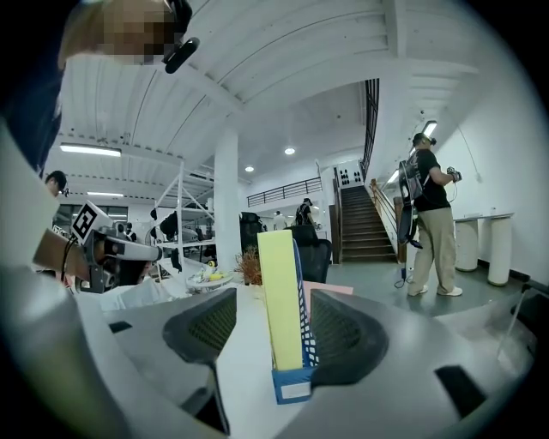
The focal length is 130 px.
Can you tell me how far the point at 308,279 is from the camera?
91.2cm

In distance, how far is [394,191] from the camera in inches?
158.19

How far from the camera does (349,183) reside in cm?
668.7

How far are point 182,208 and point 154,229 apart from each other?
175.6 centimetres

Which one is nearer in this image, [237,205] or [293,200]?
[237,205]

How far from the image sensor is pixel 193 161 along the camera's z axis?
2393 mm

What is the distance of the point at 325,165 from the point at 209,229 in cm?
715.8

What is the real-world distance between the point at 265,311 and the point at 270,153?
22.377 ft

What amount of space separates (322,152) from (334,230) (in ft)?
18.201

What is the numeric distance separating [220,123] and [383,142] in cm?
326.8

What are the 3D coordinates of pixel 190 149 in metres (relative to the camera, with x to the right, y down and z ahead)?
(-1.689, -1.461, 2.138)

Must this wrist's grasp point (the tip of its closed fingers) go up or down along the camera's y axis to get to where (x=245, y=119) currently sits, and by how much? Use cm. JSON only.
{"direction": "up", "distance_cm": 148.1}

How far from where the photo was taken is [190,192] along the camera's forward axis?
1.976 meters

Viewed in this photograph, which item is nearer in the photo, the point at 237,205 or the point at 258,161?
the point at 237,205

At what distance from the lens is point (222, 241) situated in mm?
1514

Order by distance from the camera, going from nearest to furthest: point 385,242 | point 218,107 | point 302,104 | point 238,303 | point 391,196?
point 238,303, point 218,107, point 385,242, point 302,104, point 391,196

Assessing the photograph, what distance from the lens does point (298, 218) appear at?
9.946 feet

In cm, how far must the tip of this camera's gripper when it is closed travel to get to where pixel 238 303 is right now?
58.4

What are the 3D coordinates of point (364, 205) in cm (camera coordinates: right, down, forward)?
(307.9, -58.1, 394.2)

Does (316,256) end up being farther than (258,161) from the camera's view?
No

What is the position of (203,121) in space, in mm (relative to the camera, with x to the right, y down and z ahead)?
(-1098, -1559, 1553)

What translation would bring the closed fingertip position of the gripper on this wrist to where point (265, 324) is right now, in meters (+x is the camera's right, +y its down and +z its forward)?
(-0.027, 0.322, 0.294)

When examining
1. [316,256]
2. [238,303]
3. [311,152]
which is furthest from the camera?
[311,152]

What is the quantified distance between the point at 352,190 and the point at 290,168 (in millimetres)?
3776

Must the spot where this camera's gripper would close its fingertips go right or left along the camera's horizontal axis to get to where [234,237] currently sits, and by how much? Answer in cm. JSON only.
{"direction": "left", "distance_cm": 50.8}

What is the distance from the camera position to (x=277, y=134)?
4.959 metres

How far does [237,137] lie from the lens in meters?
1.726
